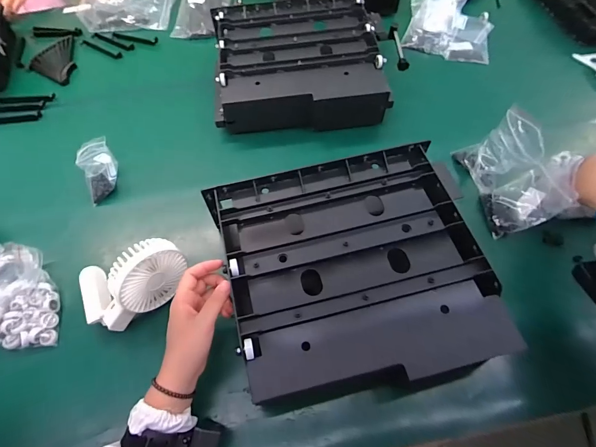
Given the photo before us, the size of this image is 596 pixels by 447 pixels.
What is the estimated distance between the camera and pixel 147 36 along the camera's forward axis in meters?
0.92

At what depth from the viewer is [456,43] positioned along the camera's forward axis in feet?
2.83

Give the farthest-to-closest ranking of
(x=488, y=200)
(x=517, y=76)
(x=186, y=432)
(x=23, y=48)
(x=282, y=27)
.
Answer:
1. (x=23, y=48)
2. (x=517, y=76)
3. (x=282, y=27)
4. (x=488, y=200)
5. (x=186, y=432)

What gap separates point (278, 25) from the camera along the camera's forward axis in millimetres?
741

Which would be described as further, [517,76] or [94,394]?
[517,76]

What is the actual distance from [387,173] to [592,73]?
0.65 metres

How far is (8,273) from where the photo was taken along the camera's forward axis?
1.707 ft

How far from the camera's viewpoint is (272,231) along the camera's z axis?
1.532ft

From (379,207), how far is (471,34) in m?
0.69

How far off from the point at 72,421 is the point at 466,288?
0.53 m

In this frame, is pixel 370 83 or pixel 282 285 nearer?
pixel 282 285

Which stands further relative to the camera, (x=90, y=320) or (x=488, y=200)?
(x=488, y=200)

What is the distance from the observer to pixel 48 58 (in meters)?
0.88

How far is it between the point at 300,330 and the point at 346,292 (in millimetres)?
73

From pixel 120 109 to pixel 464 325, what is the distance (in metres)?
0.86

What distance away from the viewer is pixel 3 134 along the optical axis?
731 mm

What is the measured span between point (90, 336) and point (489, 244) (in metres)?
0.73

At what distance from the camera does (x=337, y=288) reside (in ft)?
1.38

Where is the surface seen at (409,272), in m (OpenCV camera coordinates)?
(0.141, 0.062, 0.434)

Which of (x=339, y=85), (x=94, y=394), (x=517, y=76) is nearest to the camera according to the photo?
(x=94, y=394)

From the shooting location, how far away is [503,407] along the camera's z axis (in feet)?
1.37

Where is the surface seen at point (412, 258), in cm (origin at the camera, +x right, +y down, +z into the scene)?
(14.9, 4.6, 44.5)

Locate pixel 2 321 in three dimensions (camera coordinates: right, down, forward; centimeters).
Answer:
(-44.1, 14.6, 48.7)
